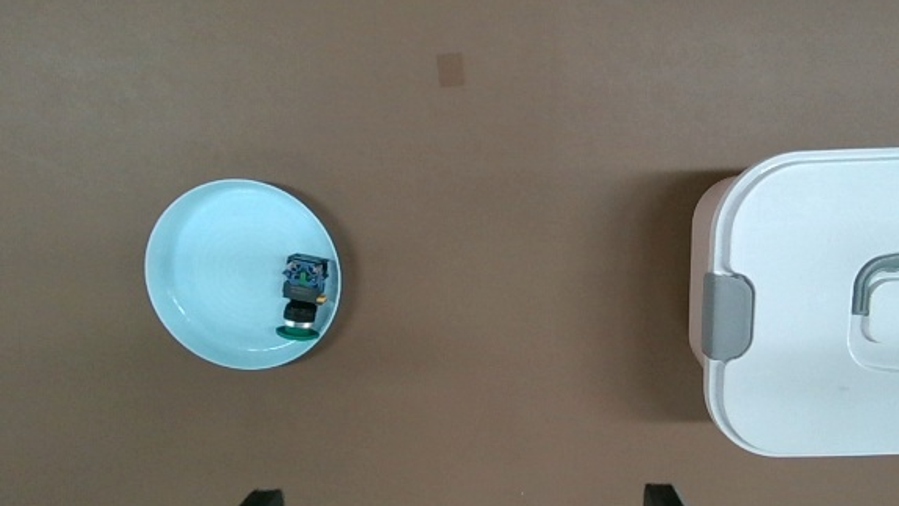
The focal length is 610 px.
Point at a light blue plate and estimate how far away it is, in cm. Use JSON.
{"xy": [221, 245], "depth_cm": 58.6}
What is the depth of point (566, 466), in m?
0.639
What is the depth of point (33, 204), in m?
0.576
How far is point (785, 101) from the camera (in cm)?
56.8
